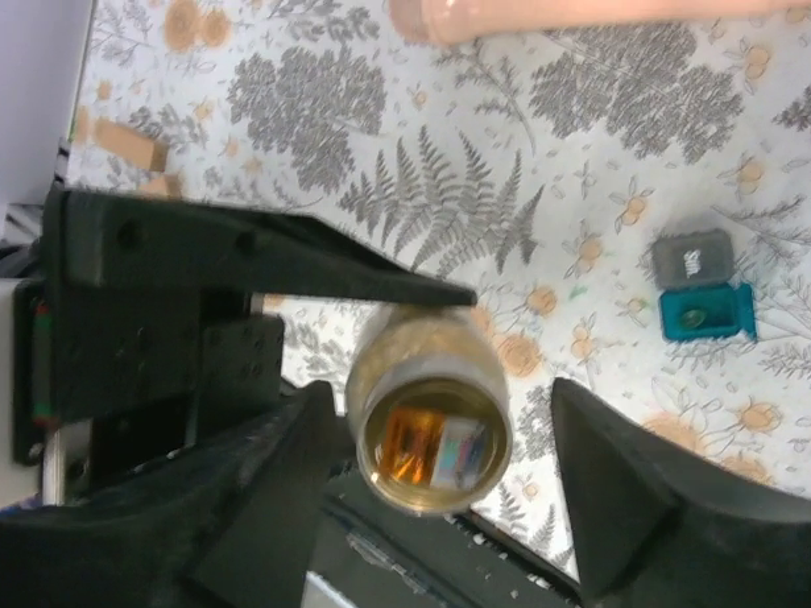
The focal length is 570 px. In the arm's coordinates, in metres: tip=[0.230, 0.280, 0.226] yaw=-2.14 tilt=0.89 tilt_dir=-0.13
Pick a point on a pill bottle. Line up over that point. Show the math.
Pill bottle: pixel (425, 383)
Going straight down, the gripper lands at: (441, 393)
Offset right in the picture ≈ 0.001 m
Offset up in the picture ≈ 0.004 m
Picture right, in the arm's axes = (cos(yaw), sin(yaw)) = (cos(-2.14), sin(-2.14)) = (-0.539, -0.842)
Picture up, in the arm's axes = (-sin(yaw), cos(yaw)) = (0.842, -0.539)
Move = offset right · picture right + offset up · picture up = 0.001 · (-0.539, -0.842) + 0.004 · (0.842, -0.539) = (0.003, -0.003) m
New position = tip + move = (0.230, 0.280) + (0.003, -0.003) = (0.233, 0.277) m
Length of the move = √(0.003² + (-0.003)²) = 0.004 m
Lined up already (within 0.02 m)? 0.004 < 0.02, so yes
